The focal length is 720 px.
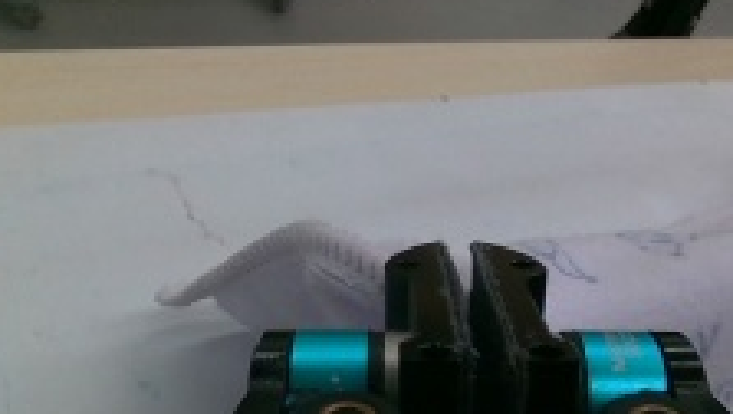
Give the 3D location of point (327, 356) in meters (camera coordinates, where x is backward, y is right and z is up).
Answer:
(-0.082, -0.005, -0.017)

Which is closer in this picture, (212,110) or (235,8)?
(212,110)

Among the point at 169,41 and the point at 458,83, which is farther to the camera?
the point at 169,41

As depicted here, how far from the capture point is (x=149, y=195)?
248mm

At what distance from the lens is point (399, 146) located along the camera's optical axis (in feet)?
1.014

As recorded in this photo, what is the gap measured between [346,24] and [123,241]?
5.152 ft

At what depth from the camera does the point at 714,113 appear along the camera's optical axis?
1.377 feet

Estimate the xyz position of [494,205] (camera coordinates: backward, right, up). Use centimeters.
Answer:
(-29.6, 5.3, 0.0)

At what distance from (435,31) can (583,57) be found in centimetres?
143.1

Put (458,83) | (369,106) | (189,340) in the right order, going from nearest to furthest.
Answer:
(189,340), (369,106), (458,83)

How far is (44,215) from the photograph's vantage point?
23.0 cm

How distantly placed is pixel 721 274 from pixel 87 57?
258 millimetres

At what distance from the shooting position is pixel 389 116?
324 mm

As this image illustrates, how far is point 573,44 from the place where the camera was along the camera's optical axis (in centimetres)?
46.2

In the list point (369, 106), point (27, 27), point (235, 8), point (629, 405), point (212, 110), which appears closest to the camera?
point (629, 405)

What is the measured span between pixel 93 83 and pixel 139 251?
3.83 inches

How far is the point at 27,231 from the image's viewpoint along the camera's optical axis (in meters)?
0.223

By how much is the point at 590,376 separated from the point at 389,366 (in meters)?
0.023

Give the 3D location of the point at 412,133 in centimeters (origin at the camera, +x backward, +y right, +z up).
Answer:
(-31.9, 2.1, 3.2)

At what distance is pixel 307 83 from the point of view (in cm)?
33.3

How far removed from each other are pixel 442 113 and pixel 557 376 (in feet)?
0.884

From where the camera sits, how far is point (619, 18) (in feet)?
7.307

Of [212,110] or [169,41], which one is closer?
[212,110]
